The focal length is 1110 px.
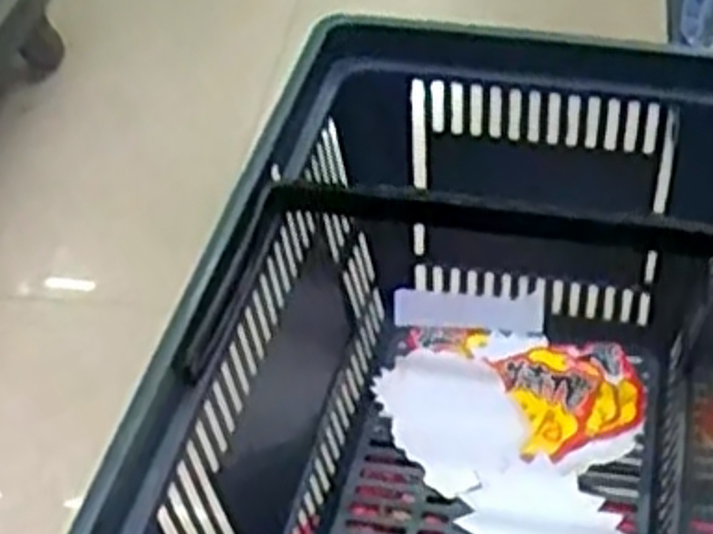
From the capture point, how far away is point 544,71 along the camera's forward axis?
30.55 inches

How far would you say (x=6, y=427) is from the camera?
1.224m

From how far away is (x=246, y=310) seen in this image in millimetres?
641

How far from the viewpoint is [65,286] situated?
5.376 feet

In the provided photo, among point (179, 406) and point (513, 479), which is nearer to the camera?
point (179, 406)

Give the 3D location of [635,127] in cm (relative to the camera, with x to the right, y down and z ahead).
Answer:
(19.7, -9.9, 78.2)

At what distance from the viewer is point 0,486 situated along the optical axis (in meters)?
1.192

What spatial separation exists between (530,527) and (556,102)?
29.8cm

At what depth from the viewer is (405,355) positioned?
867 mm

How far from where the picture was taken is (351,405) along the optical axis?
2.666 feet

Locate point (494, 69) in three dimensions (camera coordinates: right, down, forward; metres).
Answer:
(0.097, -0.137, 0.786)

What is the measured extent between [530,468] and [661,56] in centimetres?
30.1

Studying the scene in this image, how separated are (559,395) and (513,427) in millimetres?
49

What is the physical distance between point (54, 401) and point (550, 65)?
0.718 meters

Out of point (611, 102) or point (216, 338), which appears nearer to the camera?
point (216, 338)

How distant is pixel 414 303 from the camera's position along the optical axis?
903 mm

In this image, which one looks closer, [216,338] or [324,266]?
[216,338]

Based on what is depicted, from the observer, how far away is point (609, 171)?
0.806 meters

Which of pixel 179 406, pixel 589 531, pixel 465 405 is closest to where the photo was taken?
pixel 179 406

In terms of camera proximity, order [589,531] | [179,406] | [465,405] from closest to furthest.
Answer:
[179,406] < [589,531] < [465,405]

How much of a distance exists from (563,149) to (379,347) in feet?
0.677

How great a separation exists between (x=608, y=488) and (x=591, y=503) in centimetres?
1.9

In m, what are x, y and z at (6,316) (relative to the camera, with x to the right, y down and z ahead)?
(-0.384, 0.058, 1.298)
